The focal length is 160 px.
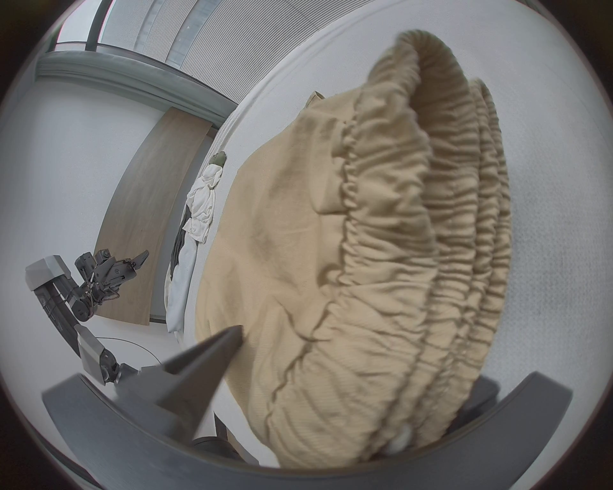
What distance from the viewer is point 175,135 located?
85.3 cm

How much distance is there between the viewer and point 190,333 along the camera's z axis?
0.310 meters

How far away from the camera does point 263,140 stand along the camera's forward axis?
254mm

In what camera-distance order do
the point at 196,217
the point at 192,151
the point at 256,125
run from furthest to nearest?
the point at 192,151, the point at 196,217, the point at 256,125

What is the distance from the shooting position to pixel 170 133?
822mm

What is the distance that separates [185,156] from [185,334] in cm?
114.3

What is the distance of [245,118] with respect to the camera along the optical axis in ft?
1.451

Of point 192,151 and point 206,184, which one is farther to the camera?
point 192,151

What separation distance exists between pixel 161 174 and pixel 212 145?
1.273 feet

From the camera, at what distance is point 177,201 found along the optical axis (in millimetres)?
863

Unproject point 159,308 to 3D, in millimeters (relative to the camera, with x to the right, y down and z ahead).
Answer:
(-819, 350, 701)

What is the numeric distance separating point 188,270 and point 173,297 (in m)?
0.123

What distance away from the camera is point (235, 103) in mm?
932

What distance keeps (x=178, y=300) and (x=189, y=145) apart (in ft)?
3.721

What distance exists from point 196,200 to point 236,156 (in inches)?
6.58

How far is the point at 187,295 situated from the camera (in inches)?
15.07

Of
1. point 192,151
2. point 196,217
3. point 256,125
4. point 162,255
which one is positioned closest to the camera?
point 256,125

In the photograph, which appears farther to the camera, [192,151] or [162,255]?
[192,151]

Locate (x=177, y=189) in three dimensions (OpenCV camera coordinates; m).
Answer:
(-0.816, -0.359, 0.860)

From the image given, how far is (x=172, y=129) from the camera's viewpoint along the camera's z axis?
0.834 m

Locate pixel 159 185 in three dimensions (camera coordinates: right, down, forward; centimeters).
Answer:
(-90.4, -37.0, 78.0)

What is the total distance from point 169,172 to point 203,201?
836 mm
